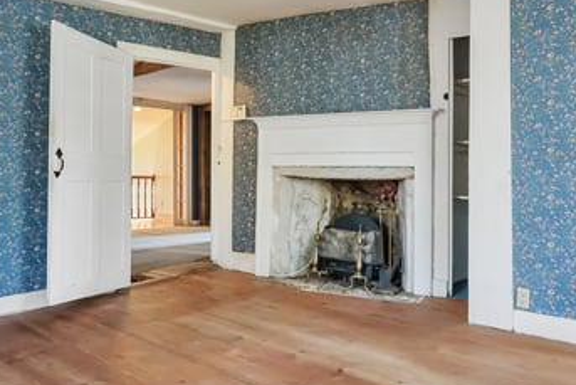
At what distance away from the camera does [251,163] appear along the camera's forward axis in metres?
5.21

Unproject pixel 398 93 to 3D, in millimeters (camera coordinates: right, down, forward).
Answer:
(928, -819, 4368)

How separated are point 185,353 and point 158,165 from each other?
27.6ft

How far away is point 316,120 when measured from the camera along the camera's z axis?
4.63 metres

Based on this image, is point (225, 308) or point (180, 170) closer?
point (225, 308)

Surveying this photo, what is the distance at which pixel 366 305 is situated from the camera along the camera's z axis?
3.96 m

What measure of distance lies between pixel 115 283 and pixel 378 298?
2.09 metres

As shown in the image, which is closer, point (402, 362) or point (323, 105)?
point (402, 362)

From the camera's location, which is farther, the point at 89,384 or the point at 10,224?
the point at 10,224

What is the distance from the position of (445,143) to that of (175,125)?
7.04m

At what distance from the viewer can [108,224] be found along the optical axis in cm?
421

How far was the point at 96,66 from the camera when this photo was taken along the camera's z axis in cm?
398

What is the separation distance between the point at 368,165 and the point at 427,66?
0.92 meters

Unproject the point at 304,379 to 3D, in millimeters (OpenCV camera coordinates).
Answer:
(87, 881, 2543)

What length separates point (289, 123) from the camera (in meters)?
4.78

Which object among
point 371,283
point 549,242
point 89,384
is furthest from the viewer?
point 371,283

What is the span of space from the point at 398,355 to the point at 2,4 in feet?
11.5

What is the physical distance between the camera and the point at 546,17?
312cm

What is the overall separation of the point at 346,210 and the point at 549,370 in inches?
106

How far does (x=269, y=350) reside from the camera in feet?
9.69

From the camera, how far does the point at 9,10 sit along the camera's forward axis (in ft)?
12.5

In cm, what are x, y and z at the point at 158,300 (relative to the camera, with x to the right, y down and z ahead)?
(-96, 81, 408)

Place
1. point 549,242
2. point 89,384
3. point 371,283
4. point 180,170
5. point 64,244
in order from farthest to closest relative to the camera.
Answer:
point 180,170, point 371,283, point 64,244, point 549,242, point 89,384
